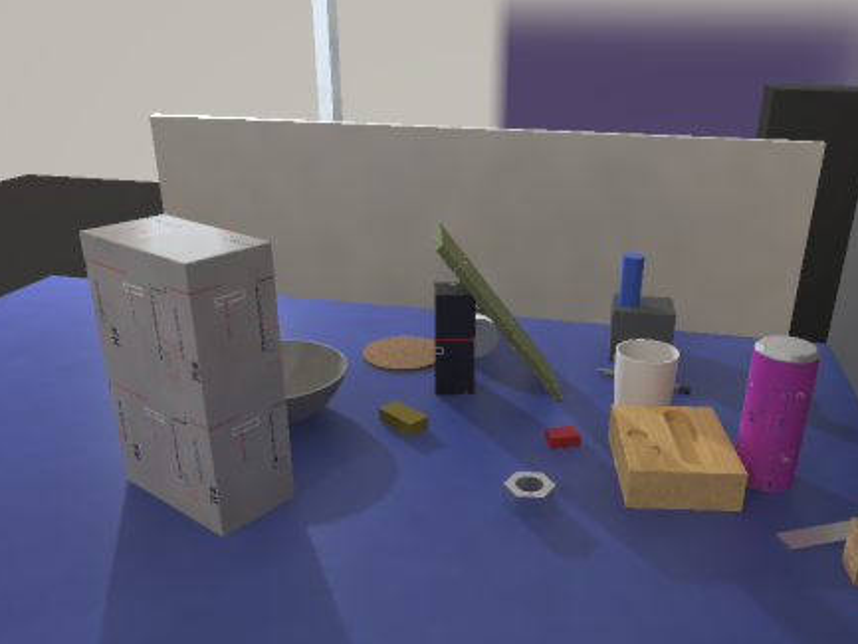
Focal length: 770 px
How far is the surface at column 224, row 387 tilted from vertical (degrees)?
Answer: 0 degrees
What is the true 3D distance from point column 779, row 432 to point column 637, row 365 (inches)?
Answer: 5.9 inches
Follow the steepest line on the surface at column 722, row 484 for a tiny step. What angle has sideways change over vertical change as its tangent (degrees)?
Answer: 1 degree
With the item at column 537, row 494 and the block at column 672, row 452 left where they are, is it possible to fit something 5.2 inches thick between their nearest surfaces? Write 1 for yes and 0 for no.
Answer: 0
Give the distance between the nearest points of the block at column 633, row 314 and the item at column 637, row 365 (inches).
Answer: 4.8 inches
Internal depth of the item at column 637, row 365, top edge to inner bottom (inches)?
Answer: 3.0 inches
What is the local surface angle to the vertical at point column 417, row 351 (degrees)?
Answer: 90 degrees
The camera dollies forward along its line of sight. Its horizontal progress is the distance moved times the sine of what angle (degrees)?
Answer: 69 degrees
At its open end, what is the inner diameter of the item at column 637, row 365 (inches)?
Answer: 2.3 inches
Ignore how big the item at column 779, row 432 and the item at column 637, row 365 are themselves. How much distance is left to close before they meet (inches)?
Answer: 3.4 inches
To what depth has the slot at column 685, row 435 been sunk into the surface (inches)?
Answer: 0.5 inches
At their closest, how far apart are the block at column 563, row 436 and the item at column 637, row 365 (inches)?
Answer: 2.1 inches
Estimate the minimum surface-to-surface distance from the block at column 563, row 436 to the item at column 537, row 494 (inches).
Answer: 3.0 inches
